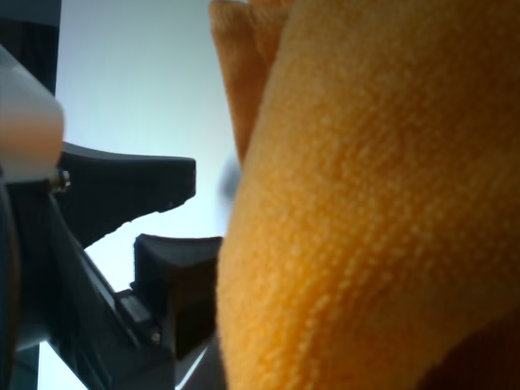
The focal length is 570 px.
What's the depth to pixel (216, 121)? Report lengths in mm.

249 millimetres.

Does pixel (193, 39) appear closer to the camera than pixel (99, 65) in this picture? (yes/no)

Yes.

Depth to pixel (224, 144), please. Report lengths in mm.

246 millimetres.

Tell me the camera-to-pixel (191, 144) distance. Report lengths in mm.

267 millimetres.

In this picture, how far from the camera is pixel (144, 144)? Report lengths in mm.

304 millimetres.

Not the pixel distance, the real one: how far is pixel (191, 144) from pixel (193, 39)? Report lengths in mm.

47 millimetres.

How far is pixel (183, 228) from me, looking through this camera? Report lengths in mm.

279 millimetres.

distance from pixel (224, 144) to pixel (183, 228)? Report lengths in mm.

55 millimetres.

